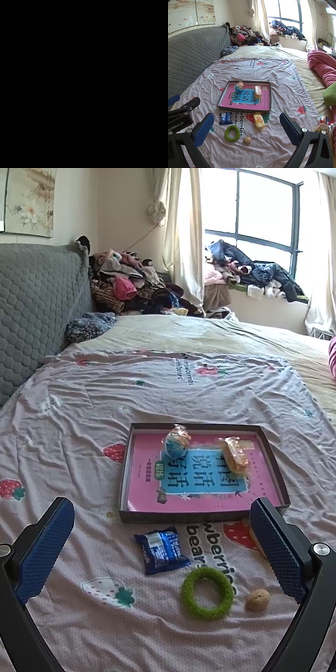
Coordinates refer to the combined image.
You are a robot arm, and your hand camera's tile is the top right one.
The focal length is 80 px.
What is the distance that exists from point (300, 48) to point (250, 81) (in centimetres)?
280.9

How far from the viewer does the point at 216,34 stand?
1108 mm

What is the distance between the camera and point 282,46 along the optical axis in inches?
94.53

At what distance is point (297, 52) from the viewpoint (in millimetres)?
1221

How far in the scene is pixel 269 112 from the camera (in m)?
0.381

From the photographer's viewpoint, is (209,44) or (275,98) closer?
(275,98)

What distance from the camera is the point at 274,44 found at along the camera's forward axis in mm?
2090

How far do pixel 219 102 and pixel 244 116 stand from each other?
178 millimetres

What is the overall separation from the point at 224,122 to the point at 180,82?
62.9cm

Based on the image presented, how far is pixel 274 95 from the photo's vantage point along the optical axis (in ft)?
1.573

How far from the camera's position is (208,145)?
24.5 cm

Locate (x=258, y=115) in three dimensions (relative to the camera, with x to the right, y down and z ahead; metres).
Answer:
(0.034, 0.150, 0.365)

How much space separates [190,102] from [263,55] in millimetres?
1058

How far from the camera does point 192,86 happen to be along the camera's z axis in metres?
0.580

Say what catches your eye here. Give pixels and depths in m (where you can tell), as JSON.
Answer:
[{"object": "yellow wrapped cake", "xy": [258, 120], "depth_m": 0.335}, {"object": "long orange cake bar", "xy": [258, 91], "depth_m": 0.480}, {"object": "shallow dark box", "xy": [222, 96], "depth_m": 0.486}, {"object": "walnut", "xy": [247, 140], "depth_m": 0.261}, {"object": "dark blue biscuit packet", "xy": [226, 118], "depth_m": 0.362}, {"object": "pink blanket", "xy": [325, 72]}]

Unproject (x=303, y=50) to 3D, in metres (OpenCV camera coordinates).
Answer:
(1.934, -1.288, 2.286)

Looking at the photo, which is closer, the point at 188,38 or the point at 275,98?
the point at 275,98
